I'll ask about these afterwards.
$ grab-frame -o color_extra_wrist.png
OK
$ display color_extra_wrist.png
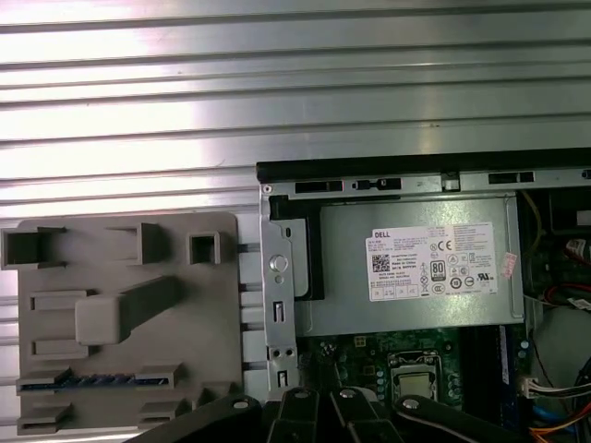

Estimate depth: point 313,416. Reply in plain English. It's roughly 9.6 cm from the lens.
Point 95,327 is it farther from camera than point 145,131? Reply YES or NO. NO.
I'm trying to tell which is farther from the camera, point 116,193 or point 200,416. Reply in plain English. The farther one is point 116,193.
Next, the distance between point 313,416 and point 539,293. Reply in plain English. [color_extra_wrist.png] 34.7 cm
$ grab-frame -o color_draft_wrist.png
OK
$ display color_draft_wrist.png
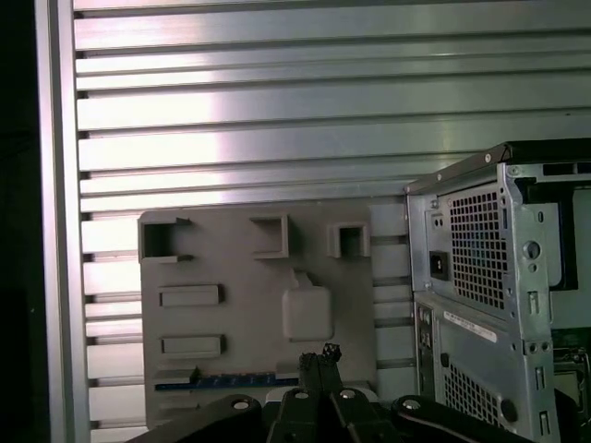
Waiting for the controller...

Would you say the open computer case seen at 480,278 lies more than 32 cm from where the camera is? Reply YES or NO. NO.
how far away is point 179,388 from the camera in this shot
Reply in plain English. The depth is 31.5 cm.
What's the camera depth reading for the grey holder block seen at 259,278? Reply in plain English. Roughly 34.3 cm.
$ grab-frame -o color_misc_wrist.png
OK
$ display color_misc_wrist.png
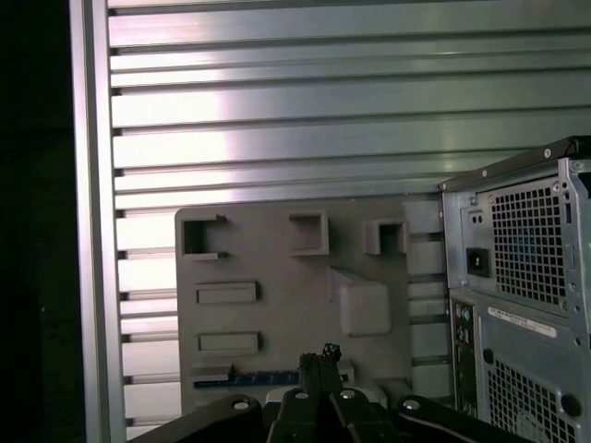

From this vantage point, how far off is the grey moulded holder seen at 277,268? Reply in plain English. 34.3 cm, roughly.
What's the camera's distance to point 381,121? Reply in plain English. The camera is 35.7 cm from point 381,121.
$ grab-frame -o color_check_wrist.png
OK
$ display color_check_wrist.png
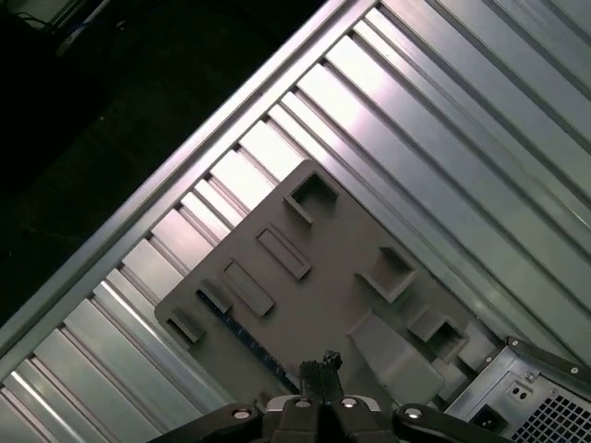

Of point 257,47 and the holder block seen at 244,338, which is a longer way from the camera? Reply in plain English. My answer is point 257,47.
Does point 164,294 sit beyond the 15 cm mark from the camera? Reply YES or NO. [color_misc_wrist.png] YES.
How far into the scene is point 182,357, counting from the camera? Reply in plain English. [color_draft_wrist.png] 32.9 cm from the camera.
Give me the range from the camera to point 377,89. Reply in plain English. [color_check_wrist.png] Its depth is about 35.3 cm.
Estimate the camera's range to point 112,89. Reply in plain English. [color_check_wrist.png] Its depth is about 114.5 cm.
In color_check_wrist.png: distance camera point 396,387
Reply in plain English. 19.9 cm, roughly.
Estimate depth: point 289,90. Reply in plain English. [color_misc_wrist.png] Close to 35.6 cm.
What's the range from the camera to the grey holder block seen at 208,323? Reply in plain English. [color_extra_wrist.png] The camera is 36.2 cm from the grey holder block seen at 208,323.
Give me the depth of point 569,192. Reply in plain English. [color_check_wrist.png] Point 569,192 sits about 34.9 cm away.
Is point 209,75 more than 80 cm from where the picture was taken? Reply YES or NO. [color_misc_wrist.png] NO.
